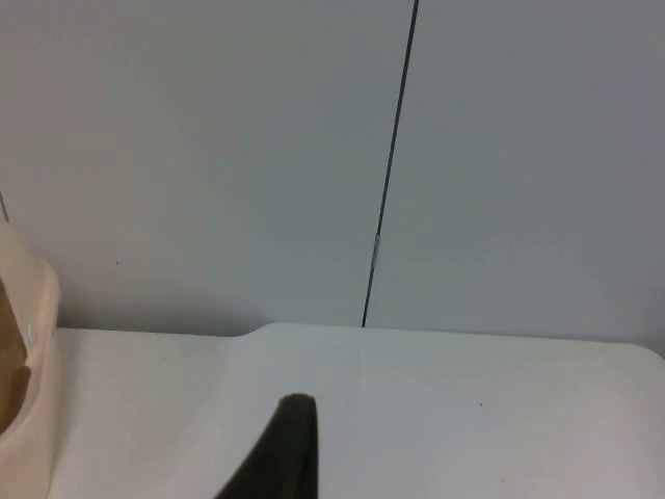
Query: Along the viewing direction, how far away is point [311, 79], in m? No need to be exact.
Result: Approx. 0.58 m
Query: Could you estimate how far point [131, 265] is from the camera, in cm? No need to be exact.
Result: Approx. 73 cm
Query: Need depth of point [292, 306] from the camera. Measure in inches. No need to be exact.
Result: Approx. 30 in
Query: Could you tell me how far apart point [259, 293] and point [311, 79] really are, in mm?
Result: Approx. 278 mm
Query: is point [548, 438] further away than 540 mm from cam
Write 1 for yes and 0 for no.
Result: 1
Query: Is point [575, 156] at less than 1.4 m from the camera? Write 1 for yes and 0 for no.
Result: 1
